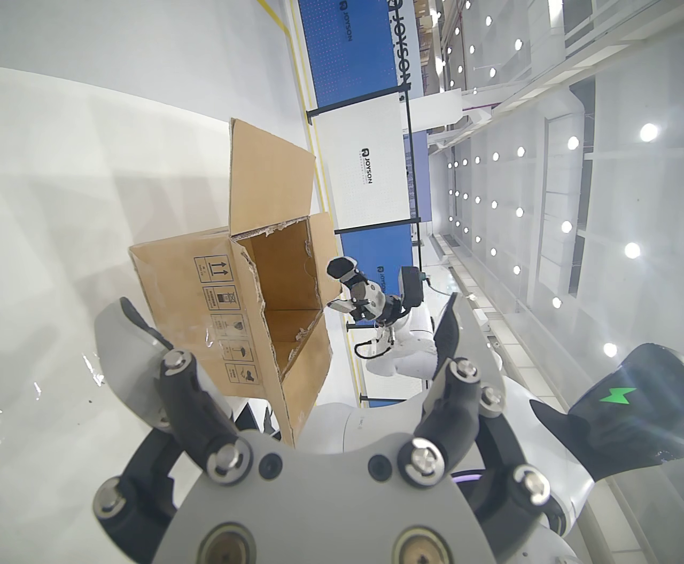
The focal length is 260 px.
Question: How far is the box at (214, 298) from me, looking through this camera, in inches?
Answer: 12.7in

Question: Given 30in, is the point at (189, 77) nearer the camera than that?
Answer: no

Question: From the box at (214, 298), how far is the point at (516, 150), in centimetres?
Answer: 728.0cm

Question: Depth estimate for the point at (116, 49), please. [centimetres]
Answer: 88.9cm

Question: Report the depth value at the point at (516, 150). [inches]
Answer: 211.2in

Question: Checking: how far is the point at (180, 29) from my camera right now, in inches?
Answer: 47.1in

